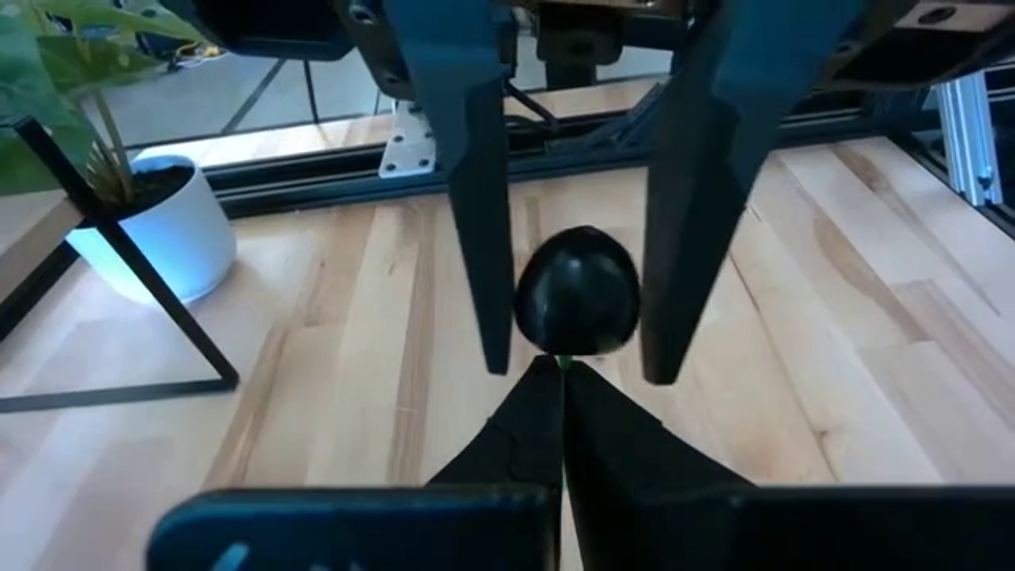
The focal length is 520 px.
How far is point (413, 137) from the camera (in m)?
0.489
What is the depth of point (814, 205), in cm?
38.6
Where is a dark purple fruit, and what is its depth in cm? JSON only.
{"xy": [576, 294], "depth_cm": 9.4}
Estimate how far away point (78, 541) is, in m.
0.261
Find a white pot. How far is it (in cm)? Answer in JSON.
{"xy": [181, 230], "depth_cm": 35.3}
